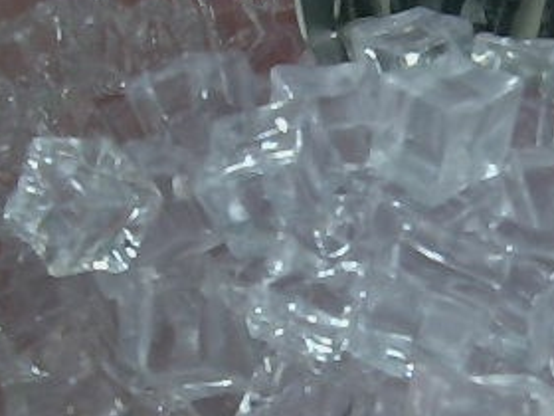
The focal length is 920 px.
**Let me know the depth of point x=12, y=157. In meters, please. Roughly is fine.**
0.19m

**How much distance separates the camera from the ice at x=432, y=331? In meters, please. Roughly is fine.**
0.17m

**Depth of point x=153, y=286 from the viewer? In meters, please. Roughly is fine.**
0.18m

